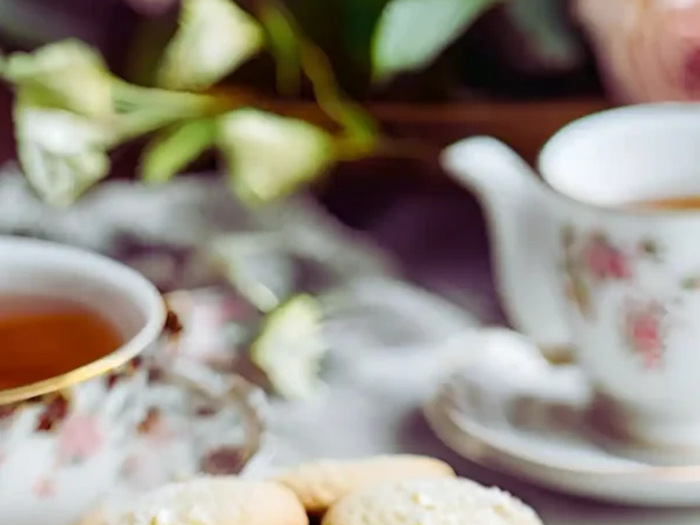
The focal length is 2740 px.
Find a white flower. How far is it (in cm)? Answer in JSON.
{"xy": [271, 153], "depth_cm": 103.8}
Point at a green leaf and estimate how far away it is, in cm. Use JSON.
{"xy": [425, 23], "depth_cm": 101.6}
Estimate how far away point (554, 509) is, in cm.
91.6
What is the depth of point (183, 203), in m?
1.099
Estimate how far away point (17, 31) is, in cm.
112.1
